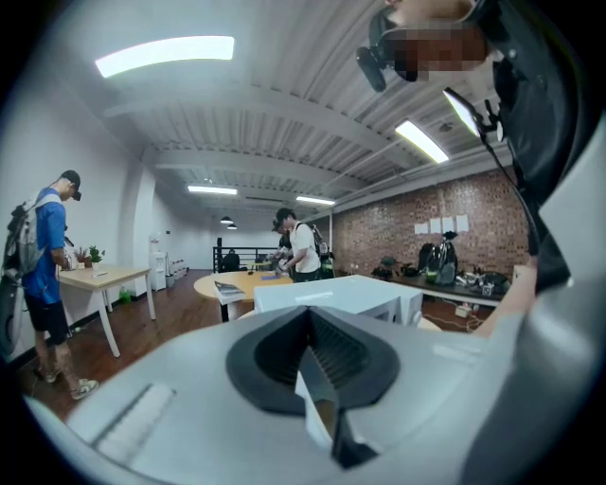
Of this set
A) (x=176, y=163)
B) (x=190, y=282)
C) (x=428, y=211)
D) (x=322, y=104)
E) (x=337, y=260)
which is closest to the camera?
(x=322, y=104)

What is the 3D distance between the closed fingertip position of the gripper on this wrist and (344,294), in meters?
0.288

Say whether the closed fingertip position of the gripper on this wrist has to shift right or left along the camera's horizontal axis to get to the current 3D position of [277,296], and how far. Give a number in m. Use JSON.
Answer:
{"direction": "left", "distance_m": 0.069}

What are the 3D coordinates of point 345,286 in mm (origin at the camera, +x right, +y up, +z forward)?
(136, -156, 419)

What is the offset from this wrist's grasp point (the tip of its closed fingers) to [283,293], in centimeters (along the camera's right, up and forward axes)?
(-5.7, -10.1, 26.0)

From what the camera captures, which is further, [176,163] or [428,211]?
[428,211]

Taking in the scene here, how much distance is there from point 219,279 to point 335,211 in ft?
15.065

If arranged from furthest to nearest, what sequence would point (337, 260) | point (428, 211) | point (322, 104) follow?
point (337, 260) > point (428, 211) > point (322, 104)

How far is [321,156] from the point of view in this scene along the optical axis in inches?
103.50

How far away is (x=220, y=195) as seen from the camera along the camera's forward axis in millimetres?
4269

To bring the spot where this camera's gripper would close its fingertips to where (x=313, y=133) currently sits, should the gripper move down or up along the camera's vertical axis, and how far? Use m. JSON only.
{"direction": "up", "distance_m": 1.694}

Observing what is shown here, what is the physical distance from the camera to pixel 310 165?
9.674ft

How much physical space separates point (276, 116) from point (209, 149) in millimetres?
1493

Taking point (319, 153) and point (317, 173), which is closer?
point (319, 153)

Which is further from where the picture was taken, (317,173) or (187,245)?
(187,245)

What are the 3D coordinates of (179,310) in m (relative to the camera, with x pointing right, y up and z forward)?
(-1.946, -1.175, 1.701)

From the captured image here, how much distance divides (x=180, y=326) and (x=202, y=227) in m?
3.881

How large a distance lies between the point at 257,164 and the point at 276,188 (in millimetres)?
1722

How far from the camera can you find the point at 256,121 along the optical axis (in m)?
1.680

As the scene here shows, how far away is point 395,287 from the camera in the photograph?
14.86 inches

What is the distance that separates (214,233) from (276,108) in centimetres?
453.8

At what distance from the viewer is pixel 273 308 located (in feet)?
0.908

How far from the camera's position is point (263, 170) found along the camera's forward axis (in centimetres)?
259.5

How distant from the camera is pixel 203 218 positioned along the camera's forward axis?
14.393ft

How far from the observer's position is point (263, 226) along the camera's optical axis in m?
5.024

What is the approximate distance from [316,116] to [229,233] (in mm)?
4496

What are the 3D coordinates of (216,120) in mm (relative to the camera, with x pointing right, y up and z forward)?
(-1234, 1682, 1531)
